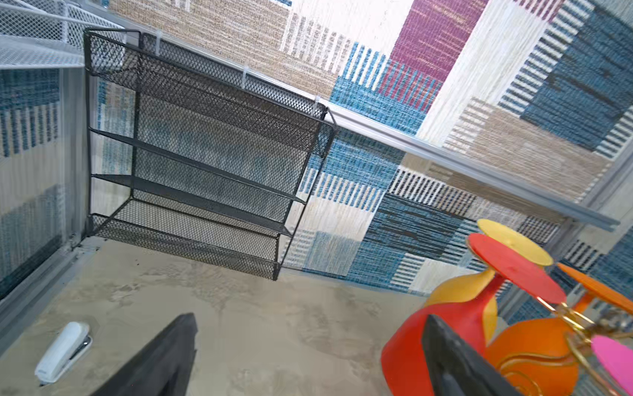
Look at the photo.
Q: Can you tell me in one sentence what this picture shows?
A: A robot or hand-held gripper's view of a tabletop with a black mesh rack, a small white stapler and some colourful plastic utensils, in front of a patterned fabric backdrop.
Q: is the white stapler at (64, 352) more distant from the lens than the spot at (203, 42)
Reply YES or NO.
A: NO
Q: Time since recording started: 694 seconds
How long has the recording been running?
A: 694 seconds
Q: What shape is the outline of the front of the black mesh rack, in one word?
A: Rectangular
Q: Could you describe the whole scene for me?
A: A pale, mottled surface holds a black wire-mesh rack towards the back and a small white stapler on the left, while red, yellow and orange plastic utensils hang on the right. Behind them is a woven-looking backdrop in blue, tan, white and purple, with metal rails running in front of it. Dark, blurry gripper fingers poke in at the bottom edge.
